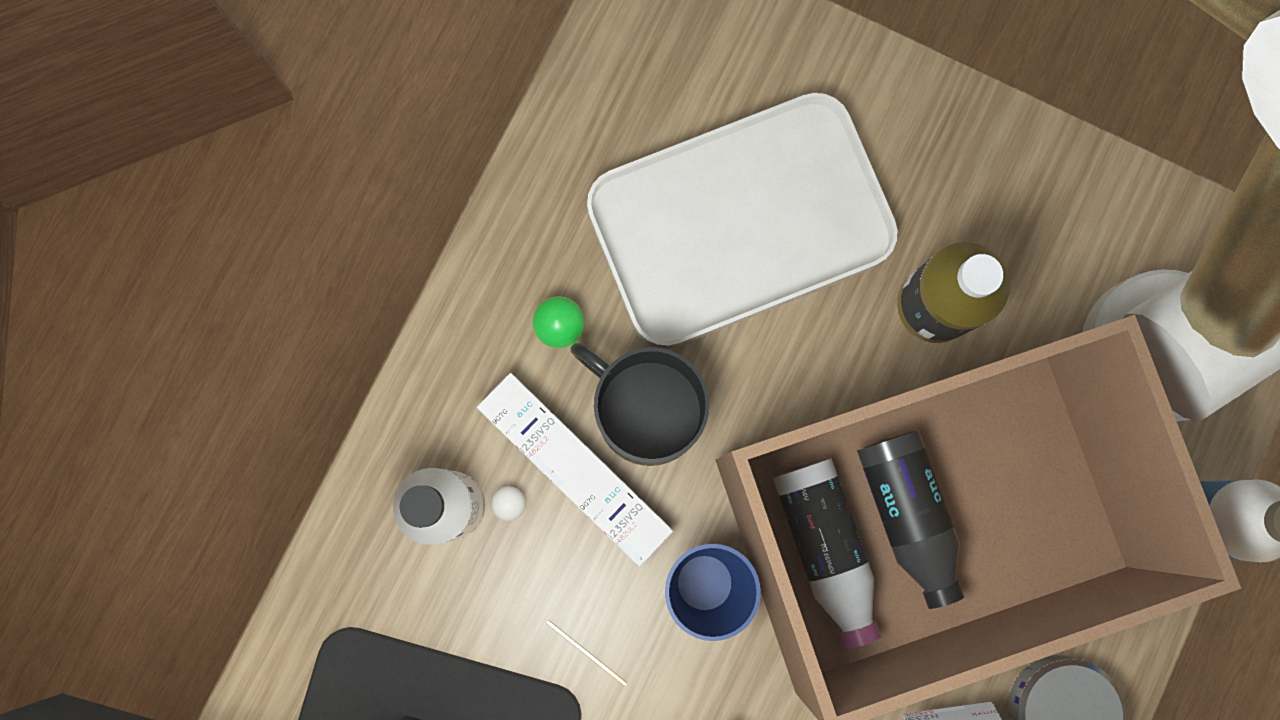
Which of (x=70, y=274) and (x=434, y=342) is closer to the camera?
(x=434, y=342)

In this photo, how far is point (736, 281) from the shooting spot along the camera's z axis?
3.340ft

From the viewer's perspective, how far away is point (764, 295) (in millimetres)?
1017

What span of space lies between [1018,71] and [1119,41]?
154 millimetres

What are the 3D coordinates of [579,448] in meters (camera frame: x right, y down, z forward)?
(-0.048, 0.071, 0.964)

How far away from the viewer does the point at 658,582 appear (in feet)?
3.254

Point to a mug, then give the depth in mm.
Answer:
(647,403), 1005 mm

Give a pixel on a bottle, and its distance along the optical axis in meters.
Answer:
(914,515), 0.945 meters

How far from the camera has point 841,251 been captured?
102.1cm

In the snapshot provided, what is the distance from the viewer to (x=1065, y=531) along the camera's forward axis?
99.5 centimetres

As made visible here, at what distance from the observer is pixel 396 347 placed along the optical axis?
101.3 cm

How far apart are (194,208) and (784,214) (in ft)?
3.334

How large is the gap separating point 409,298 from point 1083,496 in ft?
3.269

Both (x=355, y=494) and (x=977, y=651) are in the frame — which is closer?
(x=977, y=651)

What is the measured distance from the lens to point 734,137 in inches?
40.64

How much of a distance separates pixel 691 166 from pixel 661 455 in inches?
9.74

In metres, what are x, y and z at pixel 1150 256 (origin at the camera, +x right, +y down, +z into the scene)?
(0.434, -0.088, 1.025)

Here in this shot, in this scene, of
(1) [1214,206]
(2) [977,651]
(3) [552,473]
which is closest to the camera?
(2) [977,651]

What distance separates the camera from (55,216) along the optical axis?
170.0 centimetres
